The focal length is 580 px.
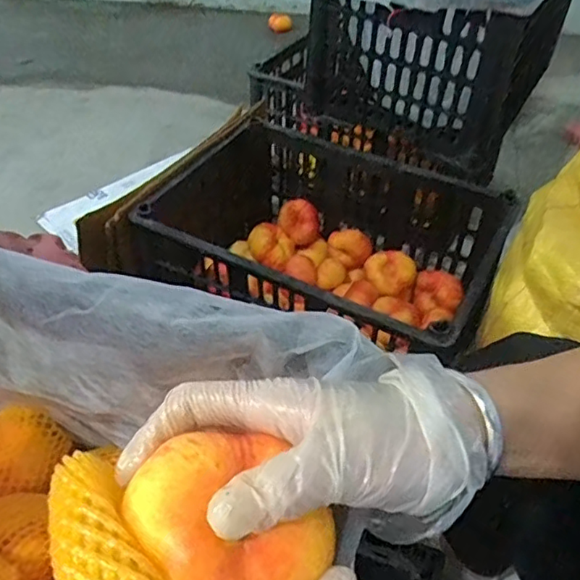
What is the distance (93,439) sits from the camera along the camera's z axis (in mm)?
547

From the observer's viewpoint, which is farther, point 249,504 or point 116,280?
point 116,280

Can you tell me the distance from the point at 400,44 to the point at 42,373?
0.778m

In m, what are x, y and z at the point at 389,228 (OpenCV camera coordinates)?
(0.191, -0.118, 1.116)

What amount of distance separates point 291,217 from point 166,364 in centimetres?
77.3

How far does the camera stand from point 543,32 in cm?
91.0

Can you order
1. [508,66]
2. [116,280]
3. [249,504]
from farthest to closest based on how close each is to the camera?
[508,66] > [116,280] > [249,504]

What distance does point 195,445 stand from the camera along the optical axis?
237 mm

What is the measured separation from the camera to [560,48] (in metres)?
2.158

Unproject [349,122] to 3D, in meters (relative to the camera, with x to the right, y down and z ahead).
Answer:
(0.117, -0.331, 1.150)

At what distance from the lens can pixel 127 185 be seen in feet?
4.834

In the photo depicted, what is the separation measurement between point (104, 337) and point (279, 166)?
80.8 cm

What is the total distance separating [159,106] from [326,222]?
880 millimetres

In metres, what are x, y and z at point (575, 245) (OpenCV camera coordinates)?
(0.280, -0.043, 0.574)

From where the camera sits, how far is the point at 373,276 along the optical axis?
104.8cm

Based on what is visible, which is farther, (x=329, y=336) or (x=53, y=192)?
(x=53, y=192)

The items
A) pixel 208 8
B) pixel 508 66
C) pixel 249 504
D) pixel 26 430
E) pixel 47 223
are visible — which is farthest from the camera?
pixel 208 8

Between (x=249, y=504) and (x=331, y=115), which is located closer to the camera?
(x=249, y=504)

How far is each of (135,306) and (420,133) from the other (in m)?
0.815

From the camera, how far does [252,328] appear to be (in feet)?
1.161

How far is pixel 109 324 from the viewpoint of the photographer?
1.227 feet

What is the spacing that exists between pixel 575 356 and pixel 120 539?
249 millimetres

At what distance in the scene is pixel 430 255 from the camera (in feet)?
3.621
